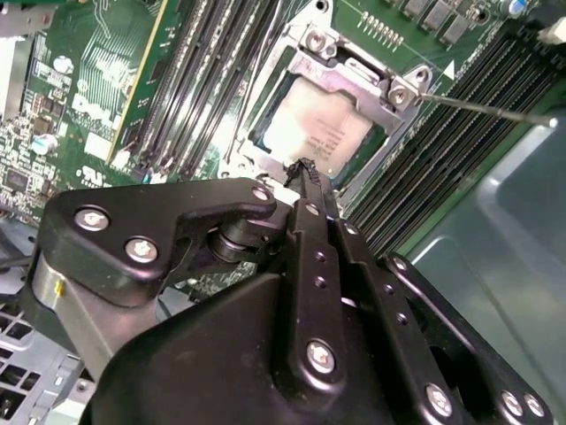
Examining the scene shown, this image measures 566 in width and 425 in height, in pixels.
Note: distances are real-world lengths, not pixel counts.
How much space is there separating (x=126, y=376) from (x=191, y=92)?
14.3 centimetres

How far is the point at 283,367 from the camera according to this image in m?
0.063

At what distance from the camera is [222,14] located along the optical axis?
0.153 metres

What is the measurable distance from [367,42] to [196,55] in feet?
0.257

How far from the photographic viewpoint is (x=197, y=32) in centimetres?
15.6

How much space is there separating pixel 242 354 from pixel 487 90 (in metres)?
0.167

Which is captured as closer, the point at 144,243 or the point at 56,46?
the point at 144,243

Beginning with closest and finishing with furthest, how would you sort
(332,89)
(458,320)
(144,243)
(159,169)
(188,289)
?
(144,243) < (458,320) < (332,89) < (159,169) < (188,289)

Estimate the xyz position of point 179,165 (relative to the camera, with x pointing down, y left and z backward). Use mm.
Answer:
(-24, 54, -187)

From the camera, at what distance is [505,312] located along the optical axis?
14.4 cm

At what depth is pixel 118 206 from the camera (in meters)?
0.080

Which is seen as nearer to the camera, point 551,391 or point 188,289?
point 551,391

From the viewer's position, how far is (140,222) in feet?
0.261

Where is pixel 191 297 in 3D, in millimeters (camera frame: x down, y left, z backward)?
(60, 62, -242)

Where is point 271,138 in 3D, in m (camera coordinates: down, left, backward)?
(-0.035, 0.005, -0.175)

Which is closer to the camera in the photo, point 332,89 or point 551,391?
point 551,391

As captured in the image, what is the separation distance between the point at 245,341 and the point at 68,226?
0.042m

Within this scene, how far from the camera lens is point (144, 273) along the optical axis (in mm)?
69

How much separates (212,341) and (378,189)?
148 mm

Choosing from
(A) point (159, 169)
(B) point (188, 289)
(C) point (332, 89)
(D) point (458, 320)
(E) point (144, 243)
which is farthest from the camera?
(B) point (188, 289)

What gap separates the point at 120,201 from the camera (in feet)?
0.271

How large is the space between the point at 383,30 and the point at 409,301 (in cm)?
11.8

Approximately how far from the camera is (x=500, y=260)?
158 millimetres
